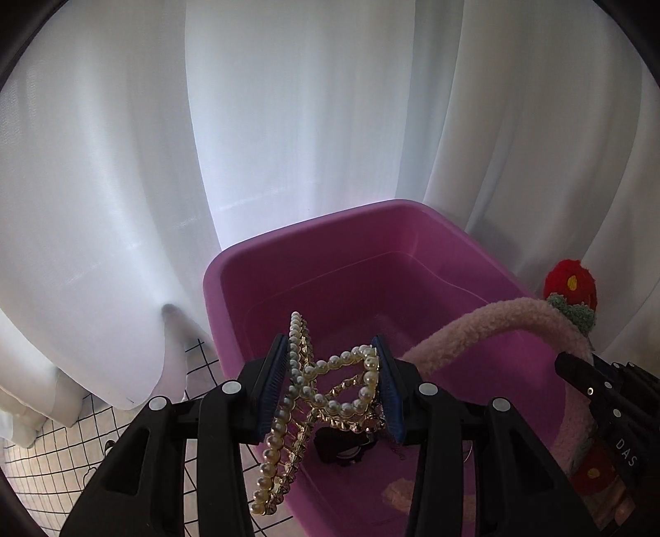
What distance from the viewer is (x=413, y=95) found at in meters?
0.24

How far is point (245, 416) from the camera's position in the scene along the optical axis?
6.7 cm

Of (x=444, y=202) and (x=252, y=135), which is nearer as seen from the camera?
(x=252, y=135)

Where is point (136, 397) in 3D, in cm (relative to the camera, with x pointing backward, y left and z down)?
(-19.2, 21.1, 13.2)

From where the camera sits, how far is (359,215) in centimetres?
25.3

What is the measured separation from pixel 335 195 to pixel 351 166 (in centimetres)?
3.7

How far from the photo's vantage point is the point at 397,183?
0.976ft

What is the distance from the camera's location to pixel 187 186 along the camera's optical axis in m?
0.15

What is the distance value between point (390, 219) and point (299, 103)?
0.524 feet

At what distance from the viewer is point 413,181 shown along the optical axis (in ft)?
1.02

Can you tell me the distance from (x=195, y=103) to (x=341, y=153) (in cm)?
14.6

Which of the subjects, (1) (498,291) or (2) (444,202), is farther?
(2) (444,202)

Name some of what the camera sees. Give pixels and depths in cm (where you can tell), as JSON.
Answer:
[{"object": "headband", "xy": [516, 318]}, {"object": "black-grid white cloth", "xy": [103, 438]}, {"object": "pink plastic bin", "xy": [330, 231], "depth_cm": 24.6}]

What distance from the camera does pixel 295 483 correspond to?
9.4 cm

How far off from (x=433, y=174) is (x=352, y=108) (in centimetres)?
13.4

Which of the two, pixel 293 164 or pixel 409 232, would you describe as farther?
pixel 409 232

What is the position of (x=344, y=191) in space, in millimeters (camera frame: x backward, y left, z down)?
(-262, -15, -90)

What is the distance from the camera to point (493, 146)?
0.749 ft
